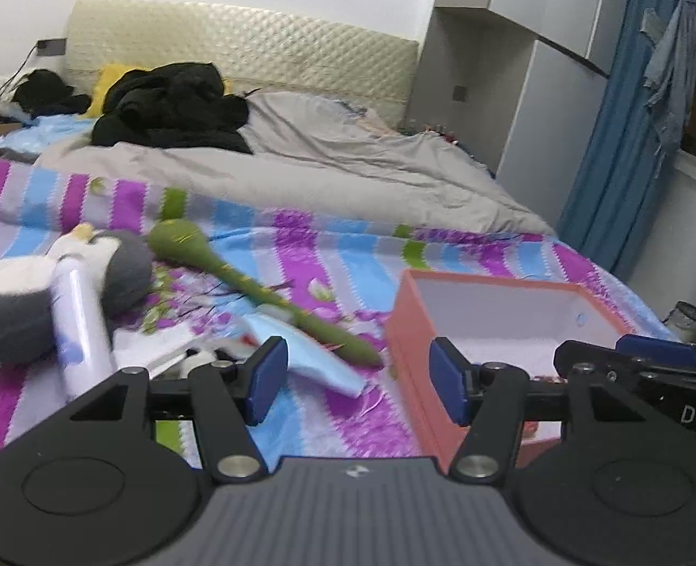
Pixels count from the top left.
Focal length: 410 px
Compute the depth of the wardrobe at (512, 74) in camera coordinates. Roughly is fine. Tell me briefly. Estimated at 184 cm.
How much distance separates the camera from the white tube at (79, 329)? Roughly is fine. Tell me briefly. I'd estimate 36 cm.
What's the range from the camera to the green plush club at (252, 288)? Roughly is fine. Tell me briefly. It's 60 cm away.
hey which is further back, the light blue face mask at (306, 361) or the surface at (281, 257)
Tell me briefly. Farther: the surface at (281, 257)
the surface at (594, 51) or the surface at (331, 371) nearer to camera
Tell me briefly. The surface at (331, 371).
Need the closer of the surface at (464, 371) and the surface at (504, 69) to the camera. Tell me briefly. the surface at (464, 371)
